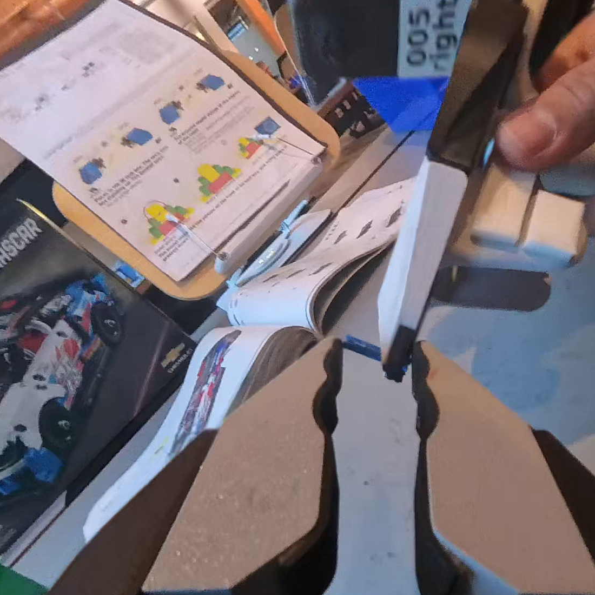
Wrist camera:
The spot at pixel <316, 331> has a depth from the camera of 39 cm.
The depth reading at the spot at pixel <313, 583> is 7 cm.
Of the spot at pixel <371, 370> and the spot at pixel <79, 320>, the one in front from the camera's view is the spot at pixel <371, 370>.
